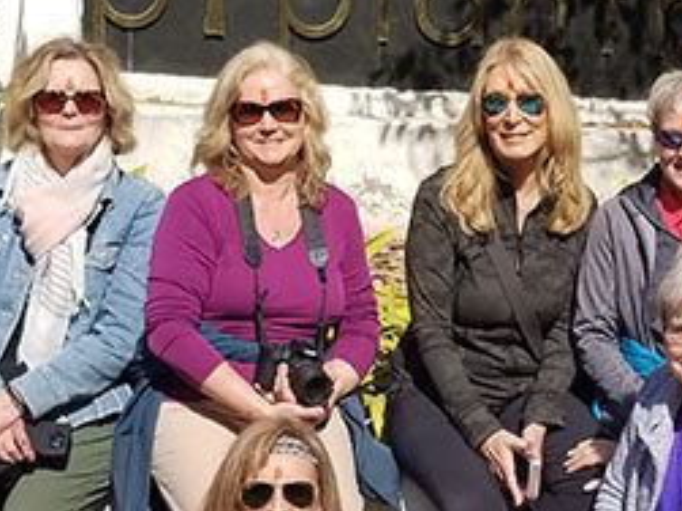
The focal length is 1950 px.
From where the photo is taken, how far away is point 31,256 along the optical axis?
4402mm

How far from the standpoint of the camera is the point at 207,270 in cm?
439

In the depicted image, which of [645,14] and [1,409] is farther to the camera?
[645,14]

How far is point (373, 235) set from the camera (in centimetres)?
641

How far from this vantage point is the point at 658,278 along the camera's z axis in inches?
170

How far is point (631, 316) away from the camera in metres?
4.42

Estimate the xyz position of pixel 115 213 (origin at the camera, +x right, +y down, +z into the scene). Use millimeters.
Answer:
(-487, -91, 4426)

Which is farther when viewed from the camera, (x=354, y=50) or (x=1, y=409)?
(x=354, y=50)

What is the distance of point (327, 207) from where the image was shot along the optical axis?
449 cm

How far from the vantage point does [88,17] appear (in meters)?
6.33

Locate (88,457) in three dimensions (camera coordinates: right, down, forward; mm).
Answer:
(-551, 450, 4444)

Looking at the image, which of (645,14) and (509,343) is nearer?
(509,343)

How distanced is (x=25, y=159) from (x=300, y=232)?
62cm

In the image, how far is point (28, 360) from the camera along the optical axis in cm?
438

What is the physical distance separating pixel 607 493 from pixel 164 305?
1.05 metres

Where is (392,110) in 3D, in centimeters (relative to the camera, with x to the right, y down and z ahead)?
(18, -48, 657)

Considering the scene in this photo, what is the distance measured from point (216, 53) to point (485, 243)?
2133mm

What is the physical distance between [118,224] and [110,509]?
2.17 feet

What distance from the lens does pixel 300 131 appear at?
4.45 m

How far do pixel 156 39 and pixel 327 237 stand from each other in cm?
211

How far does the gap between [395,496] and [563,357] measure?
51cm
